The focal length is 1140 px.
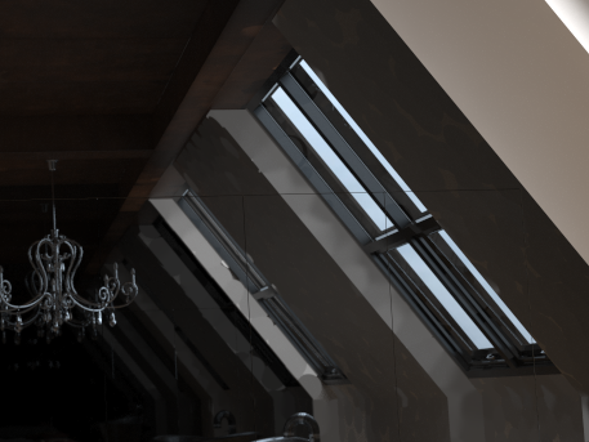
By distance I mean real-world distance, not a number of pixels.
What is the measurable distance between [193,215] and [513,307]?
154 cm

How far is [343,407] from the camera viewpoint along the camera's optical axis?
203 inches

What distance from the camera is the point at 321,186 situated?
17.4 ft

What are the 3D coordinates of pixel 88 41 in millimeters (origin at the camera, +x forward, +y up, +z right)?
(5135, 809, -929)

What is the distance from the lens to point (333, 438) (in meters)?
5.13

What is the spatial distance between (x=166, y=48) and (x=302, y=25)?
65 centimetres

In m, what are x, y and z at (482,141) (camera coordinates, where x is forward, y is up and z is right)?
(5.52, 0.37, 0.87)

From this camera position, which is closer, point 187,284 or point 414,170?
point 187,284

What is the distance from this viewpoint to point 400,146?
17.8ft

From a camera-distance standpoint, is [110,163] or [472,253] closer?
[110,163]

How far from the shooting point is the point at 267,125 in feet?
17.3

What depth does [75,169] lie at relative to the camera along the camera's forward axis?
5035mm

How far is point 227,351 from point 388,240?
2.99 ft

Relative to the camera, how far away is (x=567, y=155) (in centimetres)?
506

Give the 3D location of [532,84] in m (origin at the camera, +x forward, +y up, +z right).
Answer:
(4.91, 0.56, 0.97)

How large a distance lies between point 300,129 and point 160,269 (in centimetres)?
92

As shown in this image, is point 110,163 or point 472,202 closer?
point 110,163

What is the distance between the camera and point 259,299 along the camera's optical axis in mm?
5145

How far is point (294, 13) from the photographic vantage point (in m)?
5.40

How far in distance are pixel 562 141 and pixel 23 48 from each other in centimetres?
237

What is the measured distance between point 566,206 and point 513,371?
2.58ft
